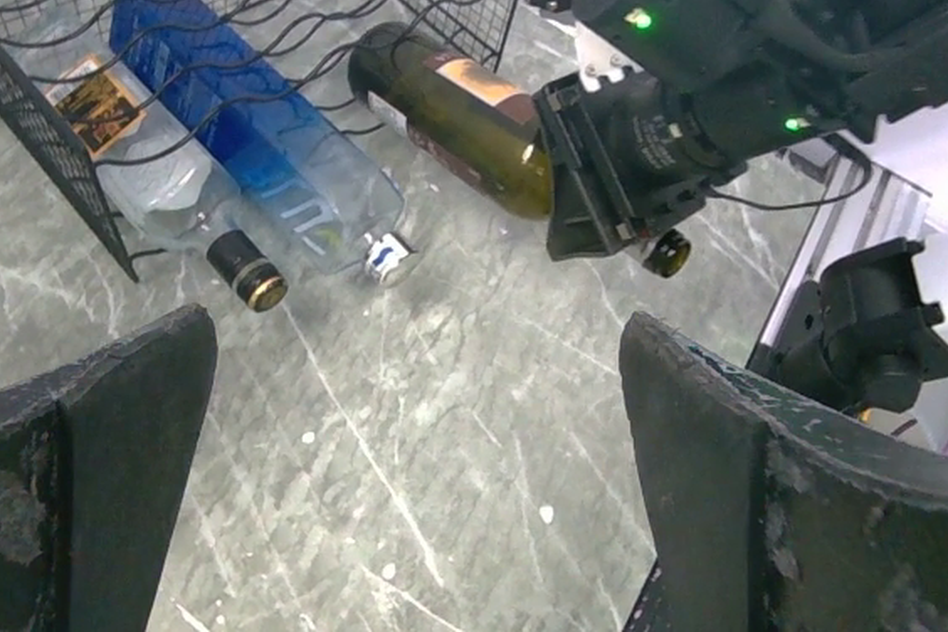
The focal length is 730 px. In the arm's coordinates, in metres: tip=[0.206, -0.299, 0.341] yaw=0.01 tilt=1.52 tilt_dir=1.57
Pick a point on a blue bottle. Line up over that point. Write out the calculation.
Blue bottle: at (311, 179)
Where the gripper would land: (319, 600)
Error right in the image ~ -0.037 m
Error up in the image ~ 0.244 m
Image right, in the arm's axes = (cos(yaw), sin(yaw)) = (cos(0.01), sin(0.01)) = (1.000, 0.010)
Image up, in the arm's axes = (-sin(yaw), cos(yaw)) = (-0.010, 1.000)
Move = error right * image right + error up * image up = -0.037 * (1.000, 0.010) + 0.244 * (-0.010, 1.000) = (-0.039, 0.244) m
New position = tip + move = (0.206, -0.299) + (-0.039, 0.244) = (0.167, -0.055) m
Distance to move = sqrt((-0.039)**2 + 0.244**2) = 0.247 m
Lined up before the move (within 0.02 m)? 0.247 >= 0.02, so no
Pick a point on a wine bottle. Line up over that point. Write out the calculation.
Wine bottle: at (459, 110)
Where the gripper would land: (319, 600)
Error right in the image ~ 0.056 m
Error up in the image ~ 0.283 m
Image right, in the arm's axes = (cos(yaw), sin(yaw)) = (cos(0.01), sin(0.01)) = (1.000, 0.010)
Image up, in the arm's axes = (-sin(yaw), cos(yaw)) = (-0.010, 1.000)
Move = error right * image right + error up * image up = 0.056 * (1.000, 0.010) + 0.283 * (-0.010, 1.000) = (0.053, 0.284) m
New position = tip + move = (0.206, -0.299) + (0.053, 0.284) = (0.259, -0.015) m
Distance to move = sqrt(0.053**2 + 0.284**2) = 0.289 m
Lined up before the move (within 0.02 m)? 0.289 >= 0.02, so no
